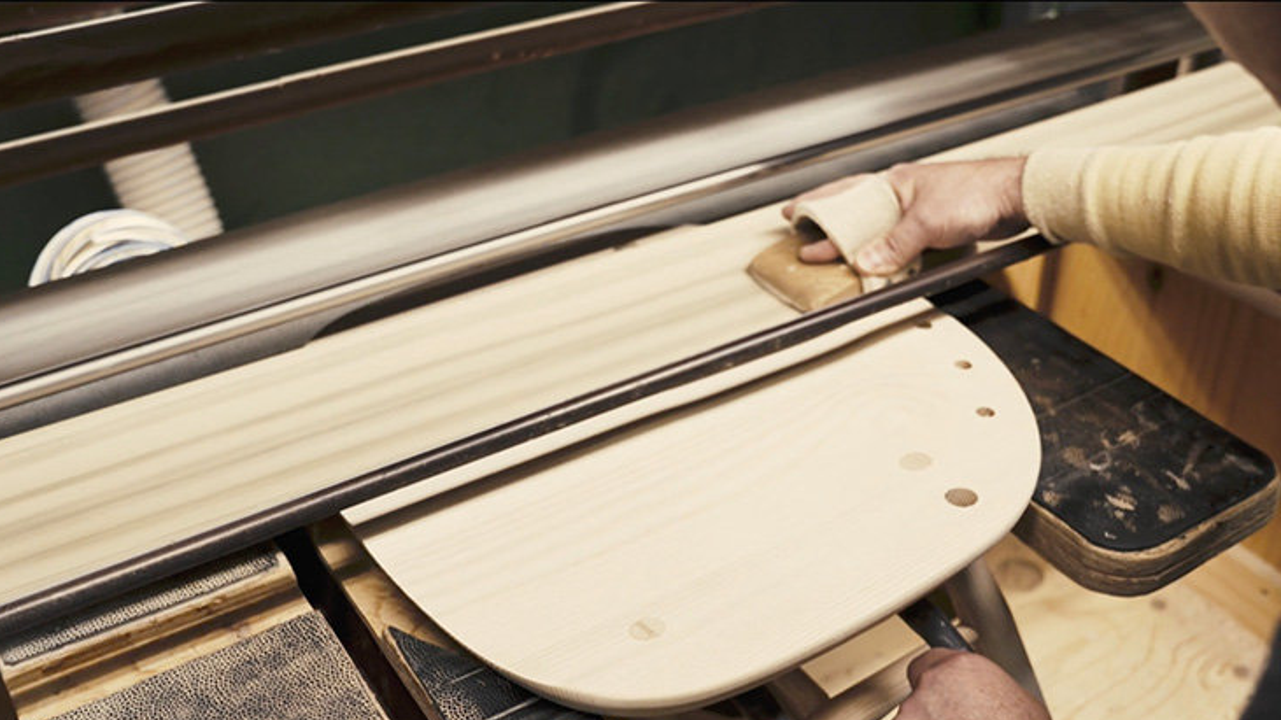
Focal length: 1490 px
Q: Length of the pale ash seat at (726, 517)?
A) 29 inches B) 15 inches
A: B
